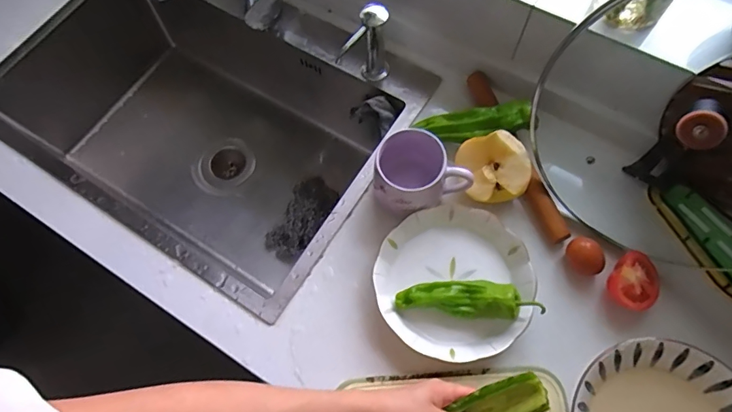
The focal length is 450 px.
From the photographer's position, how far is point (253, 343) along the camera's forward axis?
570mm

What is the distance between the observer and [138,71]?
946 mm

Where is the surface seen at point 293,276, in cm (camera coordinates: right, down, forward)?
(-9.4, 9.2, 58.6)

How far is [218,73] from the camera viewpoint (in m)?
0.992

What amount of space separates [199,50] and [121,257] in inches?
21.45

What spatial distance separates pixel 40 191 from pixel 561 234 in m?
0.747

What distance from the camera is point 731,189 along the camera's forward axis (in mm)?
572

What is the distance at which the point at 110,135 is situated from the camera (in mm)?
929

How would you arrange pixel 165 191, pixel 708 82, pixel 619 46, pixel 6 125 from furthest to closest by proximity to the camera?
pixel 165 191
pixel 6 125
pixel 619 46
pixel 708 82

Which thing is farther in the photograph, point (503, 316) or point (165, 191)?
point (165, 191)

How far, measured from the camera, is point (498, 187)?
58.1 centimetres

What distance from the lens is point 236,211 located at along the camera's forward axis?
85.6cm

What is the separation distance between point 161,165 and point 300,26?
17.41 inches

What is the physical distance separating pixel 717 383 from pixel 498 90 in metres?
0.452

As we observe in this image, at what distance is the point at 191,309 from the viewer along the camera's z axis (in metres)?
0.583

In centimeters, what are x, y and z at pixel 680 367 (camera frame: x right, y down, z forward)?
(34.7, 17.8, 49.9)

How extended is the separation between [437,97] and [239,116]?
496 millimetres

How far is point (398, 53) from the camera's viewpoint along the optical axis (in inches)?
29.51

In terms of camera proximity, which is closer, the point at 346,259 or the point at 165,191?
the point at 346,259

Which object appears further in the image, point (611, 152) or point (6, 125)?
point (6, 125)

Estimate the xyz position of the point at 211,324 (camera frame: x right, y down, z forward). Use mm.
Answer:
(-197, 151, 577)

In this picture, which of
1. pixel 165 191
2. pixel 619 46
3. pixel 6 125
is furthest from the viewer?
pixel 165 191

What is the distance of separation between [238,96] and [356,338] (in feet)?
2.143
